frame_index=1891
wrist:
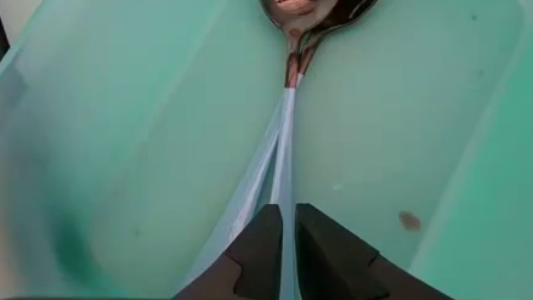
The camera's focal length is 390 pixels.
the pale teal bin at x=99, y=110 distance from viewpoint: 14.8cm.
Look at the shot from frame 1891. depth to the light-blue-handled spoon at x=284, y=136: 14.3cm.
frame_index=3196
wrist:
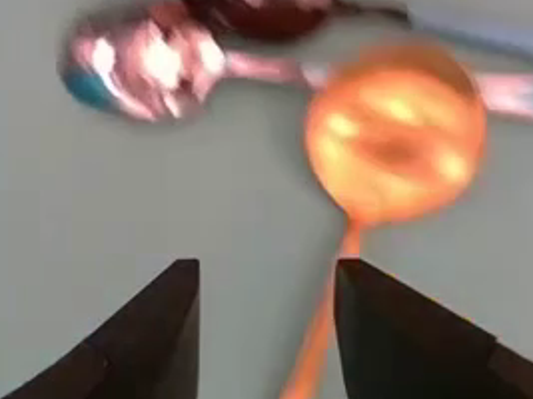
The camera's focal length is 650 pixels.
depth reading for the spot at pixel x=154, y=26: 19.9cm.
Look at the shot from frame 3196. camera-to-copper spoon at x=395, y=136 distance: 19.4cm.
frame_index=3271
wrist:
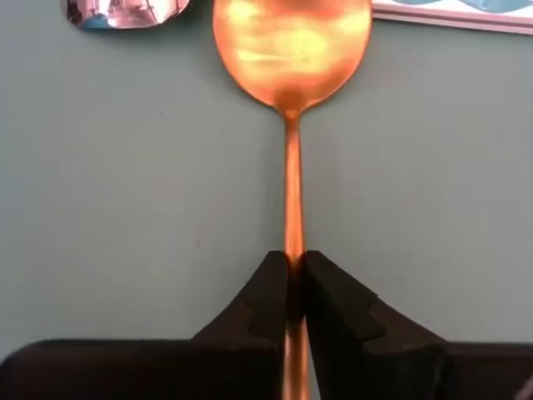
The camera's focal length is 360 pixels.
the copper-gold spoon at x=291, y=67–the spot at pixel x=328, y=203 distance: 4.8cm.
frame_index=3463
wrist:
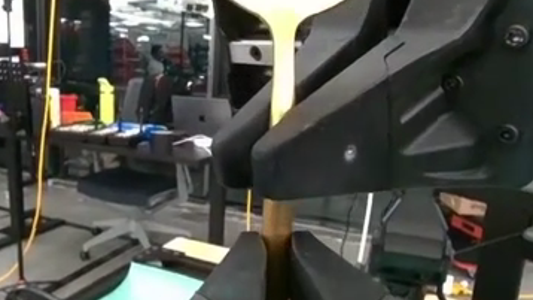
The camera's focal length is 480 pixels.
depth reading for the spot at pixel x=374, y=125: 11.6cm.
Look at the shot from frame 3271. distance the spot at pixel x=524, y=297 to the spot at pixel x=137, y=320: 13.5cm.
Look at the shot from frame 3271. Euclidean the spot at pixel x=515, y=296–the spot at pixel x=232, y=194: 10.7cm.
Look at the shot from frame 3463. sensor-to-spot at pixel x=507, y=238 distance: 90.6cm.
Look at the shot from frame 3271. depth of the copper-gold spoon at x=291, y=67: 11.9cm.
